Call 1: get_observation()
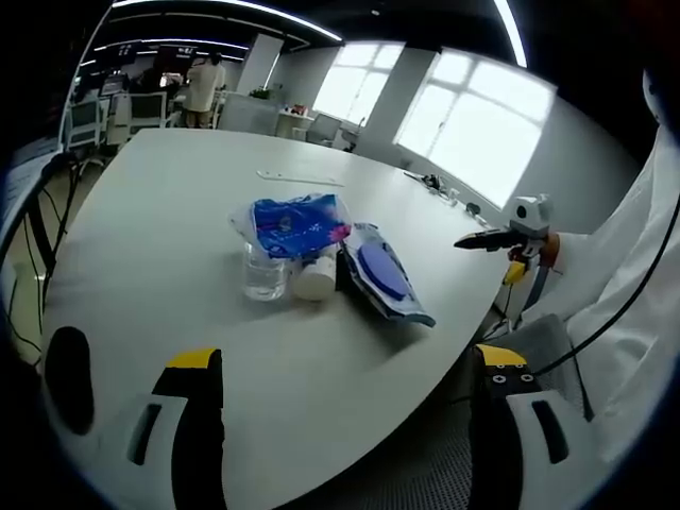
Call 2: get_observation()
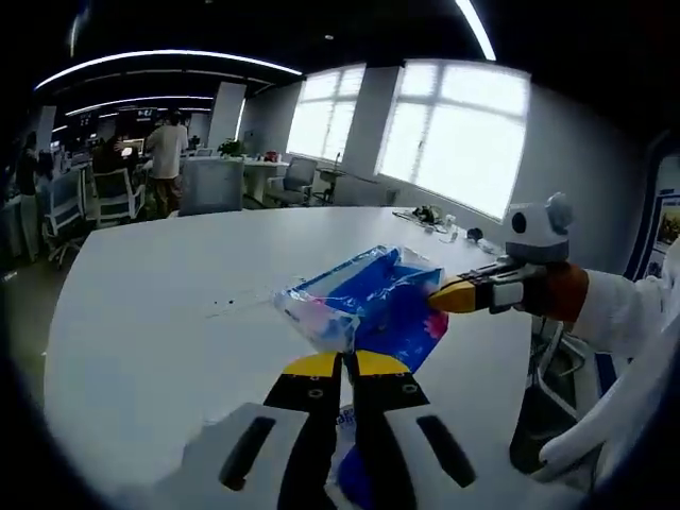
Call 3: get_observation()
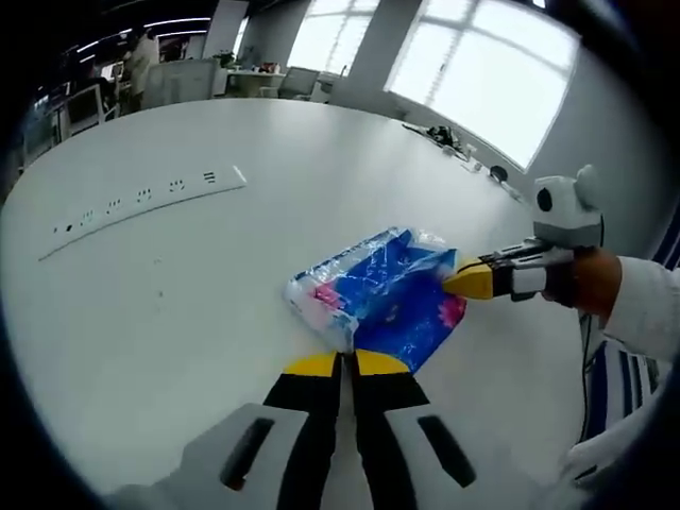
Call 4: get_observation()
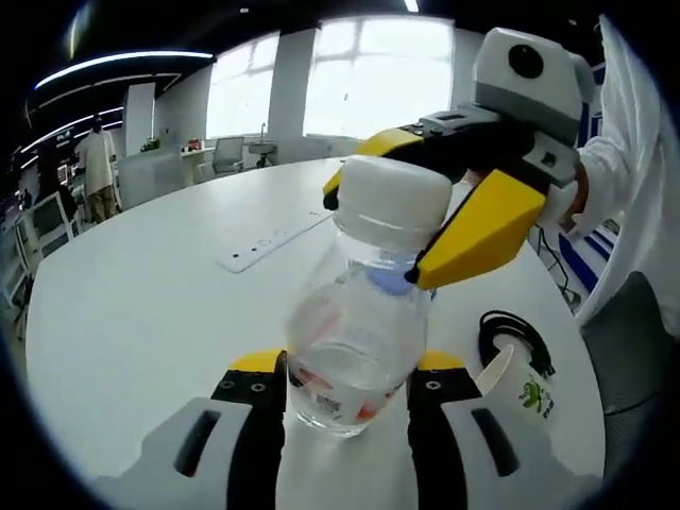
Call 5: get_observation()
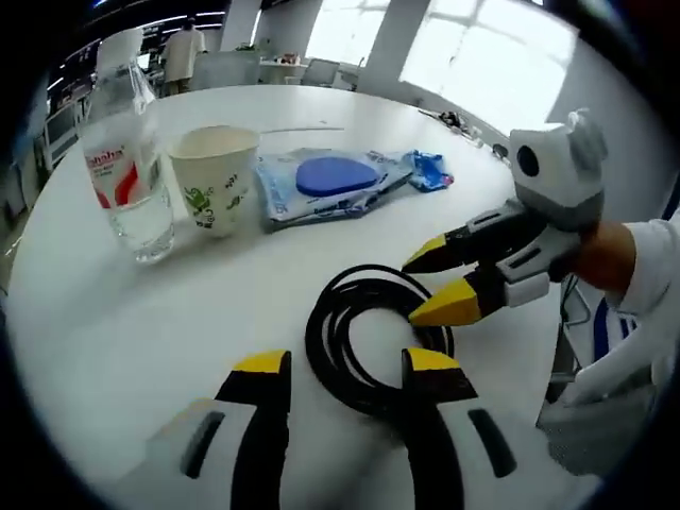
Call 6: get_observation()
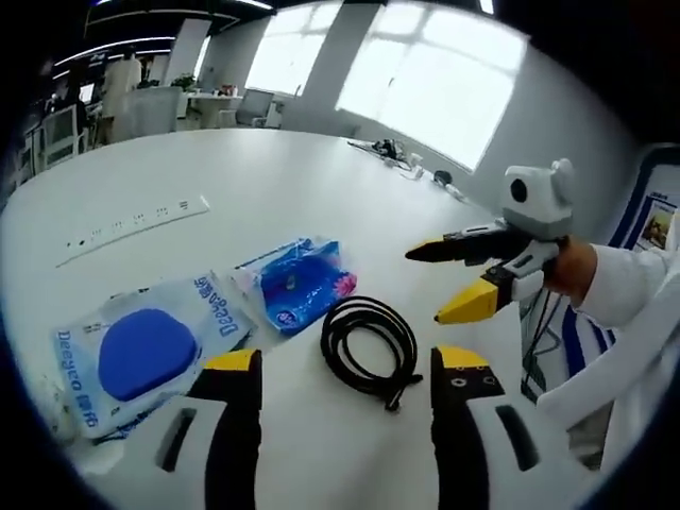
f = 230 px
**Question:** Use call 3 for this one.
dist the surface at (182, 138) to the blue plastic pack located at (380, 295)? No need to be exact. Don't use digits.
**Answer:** four hundred millimetres

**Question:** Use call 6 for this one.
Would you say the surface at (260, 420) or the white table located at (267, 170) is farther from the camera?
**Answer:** the white table located at (267, 170)

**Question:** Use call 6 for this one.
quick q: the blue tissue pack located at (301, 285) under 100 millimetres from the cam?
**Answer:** no

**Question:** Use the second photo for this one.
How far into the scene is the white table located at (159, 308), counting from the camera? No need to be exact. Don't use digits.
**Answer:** three hundred twenty-seven millimetres

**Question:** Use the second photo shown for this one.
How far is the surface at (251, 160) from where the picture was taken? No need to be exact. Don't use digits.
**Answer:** three thousand one hundred twenty-seven millimetres

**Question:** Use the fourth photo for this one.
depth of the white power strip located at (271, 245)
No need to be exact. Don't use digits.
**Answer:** three hundred sixty-three millimetres

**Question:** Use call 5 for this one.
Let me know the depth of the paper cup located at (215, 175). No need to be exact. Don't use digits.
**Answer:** one hundred twenty-four millimetres

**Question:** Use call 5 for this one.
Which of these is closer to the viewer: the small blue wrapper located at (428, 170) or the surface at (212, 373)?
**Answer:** the surface at (212, 373)

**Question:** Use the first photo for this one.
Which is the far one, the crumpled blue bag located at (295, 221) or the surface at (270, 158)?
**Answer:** the surface at (270, 158)

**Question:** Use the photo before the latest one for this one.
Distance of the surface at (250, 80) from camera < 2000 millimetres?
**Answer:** yes

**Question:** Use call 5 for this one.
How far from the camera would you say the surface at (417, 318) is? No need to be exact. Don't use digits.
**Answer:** one hundred forty-one millimetres

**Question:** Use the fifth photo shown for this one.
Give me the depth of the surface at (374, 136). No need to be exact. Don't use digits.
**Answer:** four hundred fifty-seven millimetres

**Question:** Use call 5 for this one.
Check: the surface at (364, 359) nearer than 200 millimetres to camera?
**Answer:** yes

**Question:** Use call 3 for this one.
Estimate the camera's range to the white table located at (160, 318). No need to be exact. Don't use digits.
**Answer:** one hundred two millimetres

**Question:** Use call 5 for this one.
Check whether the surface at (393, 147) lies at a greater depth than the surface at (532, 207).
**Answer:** yes

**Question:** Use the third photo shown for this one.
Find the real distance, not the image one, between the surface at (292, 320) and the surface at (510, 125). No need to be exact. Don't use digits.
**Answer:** two thousand two hundred twenty-three millimetres

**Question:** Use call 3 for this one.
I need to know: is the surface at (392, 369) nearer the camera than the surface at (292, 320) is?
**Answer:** yes

